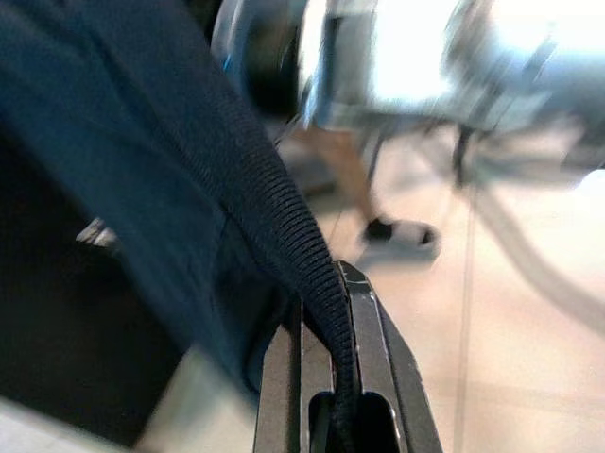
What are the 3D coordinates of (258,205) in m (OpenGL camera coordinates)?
(-0.010, 0.005, -0.084)

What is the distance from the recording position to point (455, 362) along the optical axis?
753 mm

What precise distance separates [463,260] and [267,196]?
864 mm

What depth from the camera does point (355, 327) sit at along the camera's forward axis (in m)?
0.07

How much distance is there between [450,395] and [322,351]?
0.77 metres

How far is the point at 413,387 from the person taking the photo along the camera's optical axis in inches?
2.57

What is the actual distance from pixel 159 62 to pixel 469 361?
0.81 metres

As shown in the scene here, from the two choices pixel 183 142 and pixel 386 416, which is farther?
pixel 183 142

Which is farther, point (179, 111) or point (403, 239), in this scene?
point (403, 239)

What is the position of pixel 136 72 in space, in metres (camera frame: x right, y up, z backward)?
(-0.044, 0.041, -0.101)

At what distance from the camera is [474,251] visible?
85.8cm

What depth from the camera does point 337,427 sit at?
6.8 centimetres

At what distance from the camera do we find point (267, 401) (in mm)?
65

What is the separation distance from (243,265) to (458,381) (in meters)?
0.76

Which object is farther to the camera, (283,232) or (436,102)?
(436,102)

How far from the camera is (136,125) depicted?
4.52 inches

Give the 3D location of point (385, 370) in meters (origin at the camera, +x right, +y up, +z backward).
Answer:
(0.015, -0.026, -0.067)

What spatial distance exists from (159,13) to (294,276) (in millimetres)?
76

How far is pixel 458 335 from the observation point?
2.558 feet

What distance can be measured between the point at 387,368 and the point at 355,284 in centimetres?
1.9

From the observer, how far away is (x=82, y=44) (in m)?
0.11

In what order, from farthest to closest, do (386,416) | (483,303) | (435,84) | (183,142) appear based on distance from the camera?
1. (483,303)
2. (435,84)
3. (183,142)
4. (386,416)

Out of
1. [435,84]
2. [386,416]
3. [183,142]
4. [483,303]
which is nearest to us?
[386,416]
